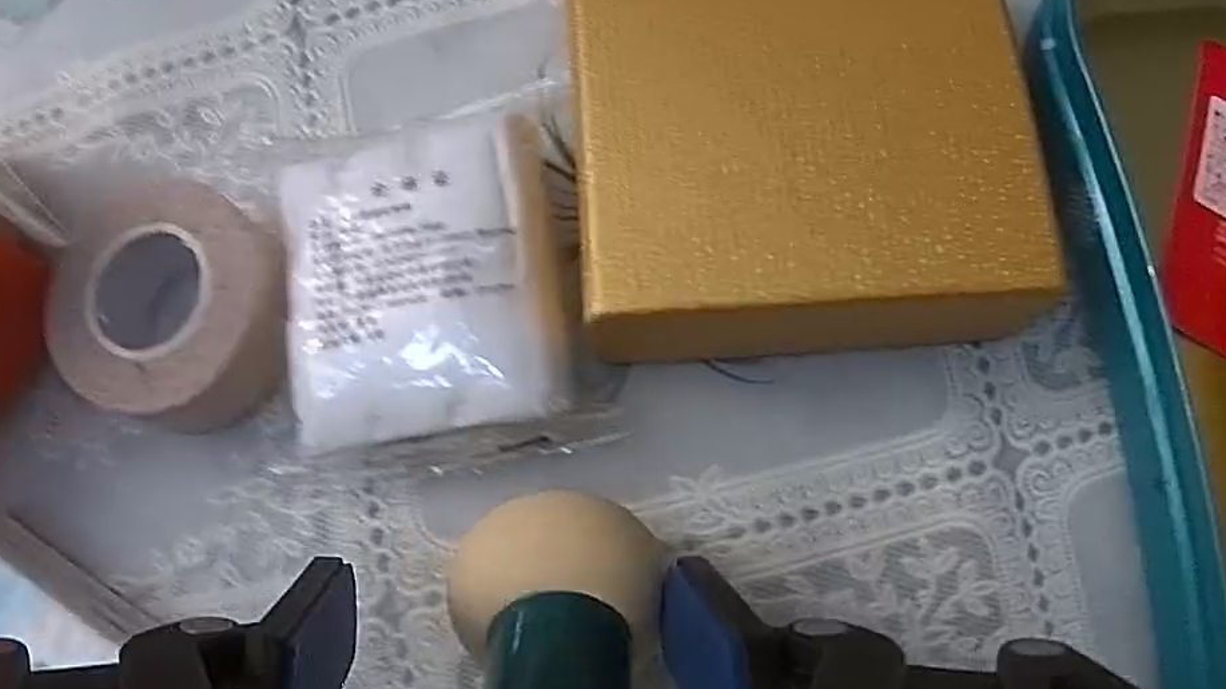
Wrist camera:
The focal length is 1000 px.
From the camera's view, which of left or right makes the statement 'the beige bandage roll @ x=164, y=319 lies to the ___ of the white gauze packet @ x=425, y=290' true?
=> Left
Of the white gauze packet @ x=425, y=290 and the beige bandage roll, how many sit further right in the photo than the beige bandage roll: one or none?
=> One
